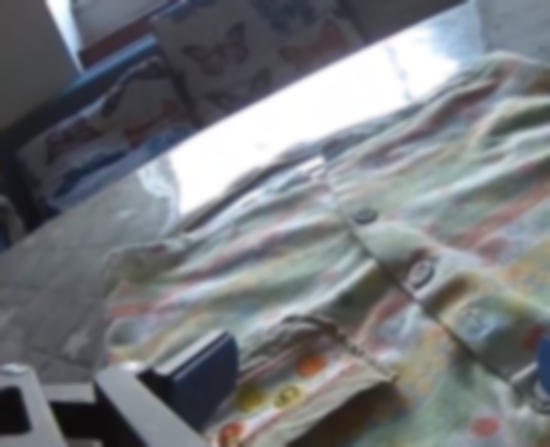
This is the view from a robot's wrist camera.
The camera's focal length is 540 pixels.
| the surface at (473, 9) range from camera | 0.554 metres |
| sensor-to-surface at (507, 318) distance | 0.171 metres |
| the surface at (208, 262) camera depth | 0.334 metres |
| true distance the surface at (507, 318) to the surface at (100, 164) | 1.636 metres |
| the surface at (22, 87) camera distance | 1.845 metres |
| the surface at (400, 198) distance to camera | 0.294 metres |
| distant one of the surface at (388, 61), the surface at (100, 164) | the surface at (100, 164) |
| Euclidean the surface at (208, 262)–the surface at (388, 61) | 0.299 metres |
